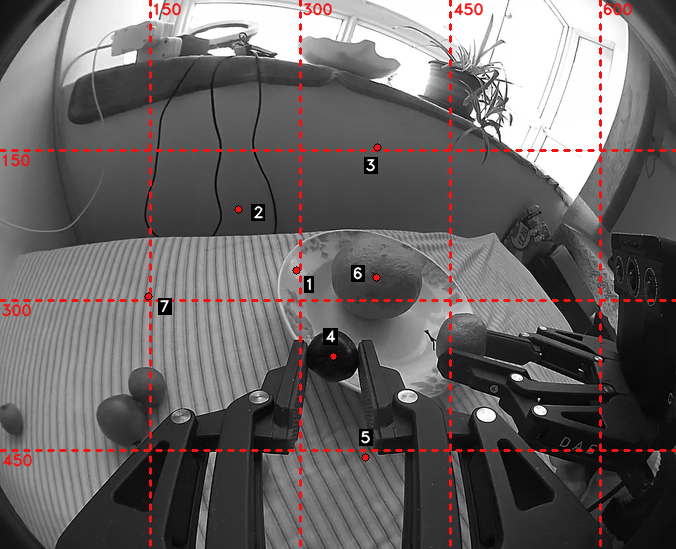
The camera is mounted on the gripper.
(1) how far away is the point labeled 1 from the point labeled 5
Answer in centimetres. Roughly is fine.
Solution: I get 15 cm.
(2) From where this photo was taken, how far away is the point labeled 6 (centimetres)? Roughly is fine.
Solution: Roughly 18 cm from the viewpoint.
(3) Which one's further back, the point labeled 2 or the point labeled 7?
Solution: That's the point labeled 2.
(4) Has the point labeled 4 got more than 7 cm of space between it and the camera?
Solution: Yes.
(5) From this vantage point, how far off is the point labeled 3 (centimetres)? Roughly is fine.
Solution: Estimated at 41 cm.
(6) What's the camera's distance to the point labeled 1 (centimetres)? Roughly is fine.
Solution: 21 cm or so.
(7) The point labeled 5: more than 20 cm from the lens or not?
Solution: No.
